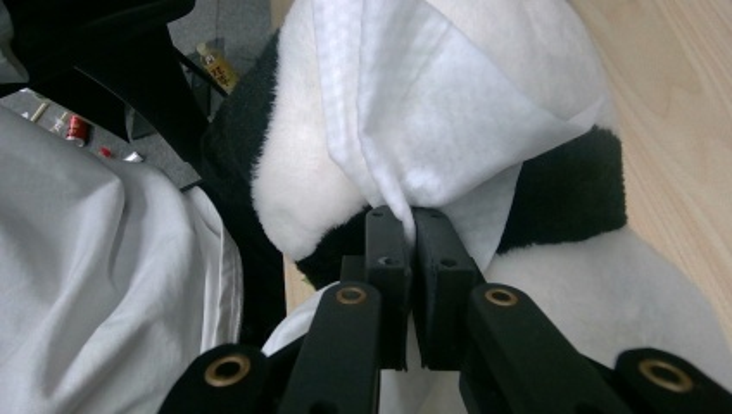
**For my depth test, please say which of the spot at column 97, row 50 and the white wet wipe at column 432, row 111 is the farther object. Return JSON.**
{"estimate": "spot at column 97, row 50"}

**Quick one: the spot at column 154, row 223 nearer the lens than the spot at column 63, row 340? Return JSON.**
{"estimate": false}

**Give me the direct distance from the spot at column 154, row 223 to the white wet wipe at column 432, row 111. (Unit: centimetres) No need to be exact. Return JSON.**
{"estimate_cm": 30}

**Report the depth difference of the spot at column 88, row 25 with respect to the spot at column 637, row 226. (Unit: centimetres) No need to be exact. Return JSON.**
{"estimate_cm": 13}

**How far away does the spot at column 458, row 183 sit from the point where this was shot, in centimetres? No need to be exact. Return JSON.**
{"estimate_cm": 11}

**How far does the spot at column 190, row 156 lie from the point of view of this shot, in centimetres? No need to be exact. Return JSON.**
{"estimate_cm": 53}

